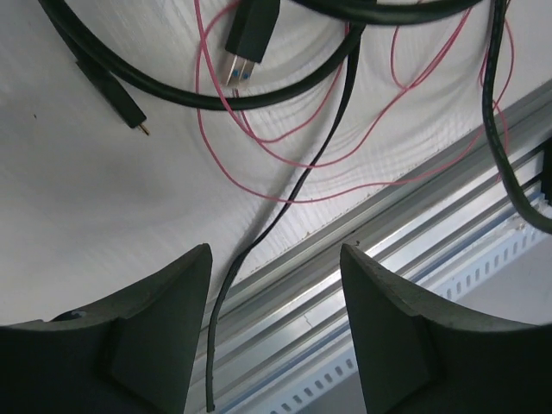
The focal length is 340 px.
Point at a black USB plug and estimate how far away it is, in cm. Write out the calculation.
Location: (255, 17)
Edge pixels: (229, 35), (266, 47)
Apparent size = √((266 − 229)² + (47 − 35)²) = 39 px
Actual size ≈ 1.6 cm
Depth = focal length × actual size / apparent size = 340 × 1.6 / 39 = 13.9 cm
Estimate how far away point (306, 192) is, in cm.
19.0
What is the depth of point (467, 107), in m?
0.20
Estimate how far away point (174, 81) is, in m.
0.14
